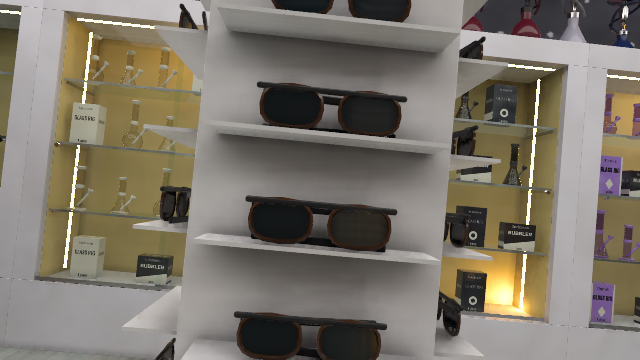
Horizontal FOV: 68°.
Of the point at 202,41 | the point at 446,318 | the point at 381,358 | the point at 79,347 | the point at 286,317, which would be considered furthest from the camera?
the point at 79,347

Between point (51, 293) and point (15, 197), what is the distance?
0.528m

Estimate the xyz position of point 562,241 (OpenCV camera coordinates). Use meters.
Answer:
(1.308, 0.332, 2.570)

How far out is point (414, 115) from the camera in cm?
48.9

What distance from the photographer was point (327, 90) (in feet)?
1.434

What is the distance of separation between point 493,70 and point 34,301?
263.8 centimetres

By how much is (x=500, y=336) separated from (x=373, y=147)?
2414mm

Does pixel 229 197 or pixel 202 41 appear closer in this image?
pixel 229 197

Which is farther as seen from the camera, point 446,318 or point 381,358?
point 446,318

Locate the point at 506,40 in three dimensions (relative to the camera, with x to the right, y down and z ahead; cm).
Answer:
(101.4, -75.9, 259.2)

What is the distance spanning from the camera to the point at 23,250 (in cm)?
245.0

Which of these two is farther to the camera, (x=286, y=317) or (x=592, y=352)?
(x=592, y=352)

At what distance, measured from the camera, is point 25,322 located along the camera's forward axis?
2440 millimetres

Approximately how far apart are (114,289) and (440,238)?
2.360 metres

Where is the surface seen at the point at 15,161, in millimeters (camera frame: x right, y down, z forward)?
(-1573, -96, 2463)

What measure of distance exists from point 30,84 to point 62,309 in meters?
1.176

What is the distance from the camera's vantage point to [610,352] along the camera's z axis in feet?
8.407

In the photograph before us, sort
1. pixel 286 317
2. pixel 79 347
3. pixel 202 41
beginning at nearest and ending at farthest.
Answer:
pixel 286 317 < pixel 202 41 < pixel 79 347

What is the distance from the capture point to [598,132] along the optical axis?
8.522 feet

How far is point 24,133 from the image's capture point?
2469mm

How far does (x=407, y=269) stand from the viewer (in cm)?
48.4

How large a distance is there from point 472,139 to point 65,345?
2562 millimetres

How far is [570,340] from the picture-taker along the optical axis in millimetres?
2555
